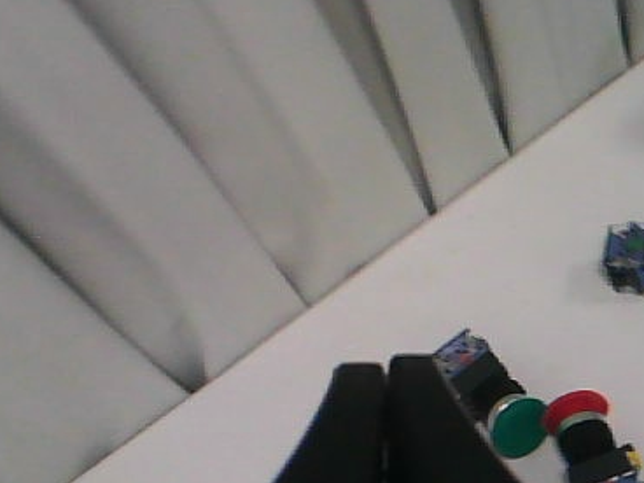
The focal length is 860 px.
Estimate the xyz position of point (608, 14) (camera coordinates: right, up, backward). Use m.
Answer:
(0.208, 0.165, -0.600)

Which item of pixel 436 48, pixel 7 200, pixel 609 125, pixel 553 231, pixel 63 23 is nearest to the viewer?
pixel 63 23

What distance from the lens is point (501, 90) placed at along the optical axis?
0.60m

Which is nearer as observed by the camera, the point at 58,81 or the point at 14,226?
the point at 58,81

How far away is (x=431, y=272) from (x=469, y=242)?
0.04 m

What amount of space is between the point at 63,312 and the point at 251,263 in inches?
4.68

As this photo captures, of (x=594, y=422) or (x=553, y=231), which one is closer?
(x=594, y=422)

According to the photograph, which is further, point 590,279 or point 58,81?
point 590,279

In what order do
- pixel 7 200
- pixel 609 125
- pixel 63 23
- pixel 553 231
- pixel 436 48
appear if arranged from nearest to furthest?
1. pixel 63 23
2. pixel 7 200
3. pixel 436 48
4. pixel 553 231
5. pixel 609 125

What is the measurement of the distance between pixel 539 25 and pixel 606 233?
0.503 ft

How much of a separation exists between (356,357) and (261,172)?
15.4 cm

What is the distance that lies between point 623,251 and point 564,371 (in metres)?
0.08

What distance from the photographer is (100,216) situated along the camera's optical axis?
514 mm

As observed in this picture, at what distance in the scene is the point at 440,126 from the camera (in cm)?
58.4

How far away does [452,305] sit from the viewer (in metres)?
0.61

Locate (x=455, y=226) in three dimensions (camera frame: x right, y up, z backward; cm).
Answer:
(10.3, 1.1, -65.3)

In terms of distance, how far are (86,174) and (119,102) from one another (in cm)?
4.5

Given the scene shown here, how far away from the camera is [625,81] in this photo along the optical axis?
66.8 cm

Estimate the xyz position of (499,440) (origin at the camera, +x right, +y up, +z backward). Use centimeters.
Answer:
(9.6, -10.7, -46.9)

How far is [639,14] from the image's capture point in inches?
24.64

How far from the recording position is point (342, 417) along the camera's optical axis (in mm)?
95

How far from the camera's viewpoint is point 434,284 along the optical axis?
0.63 metres

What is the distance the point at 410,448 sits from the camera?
9.0 cm
